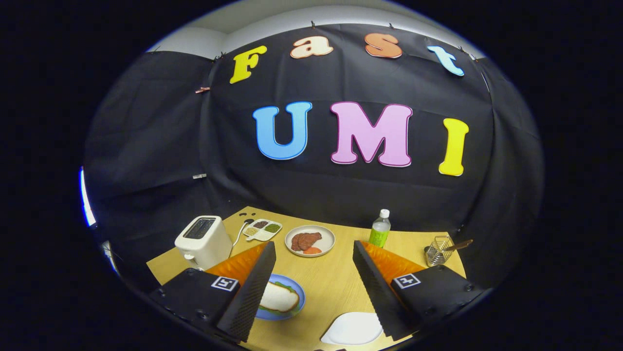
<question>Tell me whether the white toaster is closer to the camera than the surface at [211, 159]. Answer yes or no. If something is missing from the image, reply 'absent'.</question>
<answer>Yes</answer>
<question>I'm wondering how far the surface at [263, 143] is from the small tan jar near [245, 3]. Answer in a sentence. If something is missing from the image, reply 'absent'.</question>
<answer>absent</answer>
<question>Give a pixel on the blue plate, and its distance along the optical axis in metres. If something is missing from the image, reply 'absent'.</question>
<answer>[299, 292], 0.337m</answer>
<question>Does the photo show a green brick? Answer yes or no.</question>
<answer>No</answer>
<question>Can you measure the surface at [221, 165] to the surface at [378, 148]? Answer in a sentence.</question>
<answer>It's about 0.954m.</answer>
